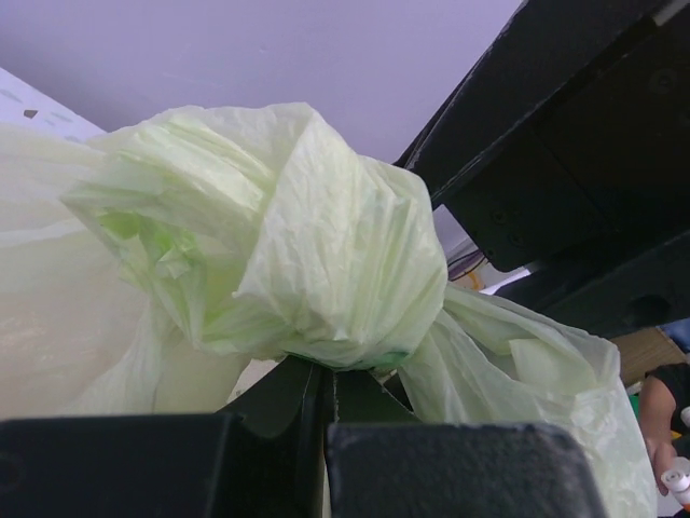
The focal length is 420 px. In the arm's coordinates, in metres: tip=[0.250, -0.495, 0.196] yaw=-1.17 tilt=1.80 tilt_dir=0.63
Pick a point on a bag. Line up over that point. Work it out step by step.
Bag: at (272, 242)
Spot straight below the gripper: (328, 331)
Error right in the image ≈ -0.046 m
Error up in the image ≈ -0.039 m (measured parallel to the ground, though from here the point appears above the landing spot)
Image right, in the arm's axes = (cos(yaw), sin(yaw)) = (cos(-1.17), sin(-1.17)) = (0.390, -0.921)
Image up, in the arm's axes = (-sin(yaw), cos(yaw)) = (0.921, 0.390)
Move = error right × image right + error up × image up = -0.046 × (0.390, -0.921) + (-0.039) × (0.921, 0.390) = (-0.054, 0.027) m
Goal = tip + move = (0.250, -0.495) + (-0.054, 0.027) = (0.196, -0.468) m
Distance to move = √((-0.054)² + 0.027²) = 0.060 m
Already lined up (within 0.02 m)? 0.060 ≥ 0.02, so no
